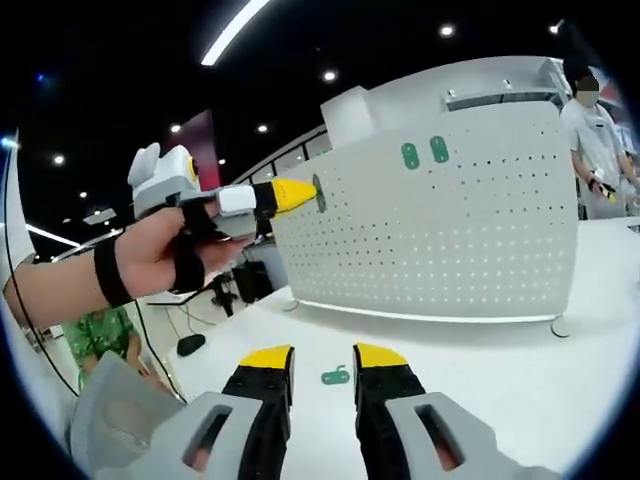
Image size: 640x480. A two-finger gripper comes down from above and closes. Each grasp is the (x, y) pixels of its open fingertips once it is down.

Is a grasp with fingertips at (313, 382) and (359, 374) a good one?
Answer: Yes

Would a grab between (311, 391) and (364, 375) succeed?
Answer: No

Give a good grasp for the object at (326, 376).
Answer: [[310, 386], [362, 371]]

